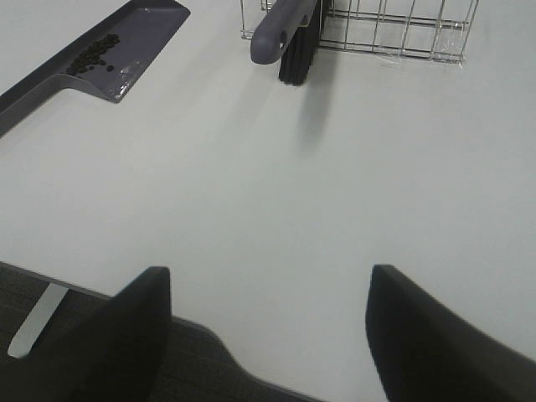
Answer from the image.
Q1. At what distance from the camera does the brush handle located at (x=274, y=33) appear, in inches? A rough figure will do. Reply in plain English.
A1. 14 inches, roughly.

Q2. Looking at the gripper, is the brush handle located at (x=274, y=33) off to its left or its right? Reply in plain English.
A2. The brush handle located at (x=274, y=33)? right.

Q3. In the wrist cam view, is the brush handle located at (x=274, y=33) up or down from where the gripper points, and by how much, in inches? A rough figure will do. Reply in plain English.
A3. Moving 3 inches up aligns it.

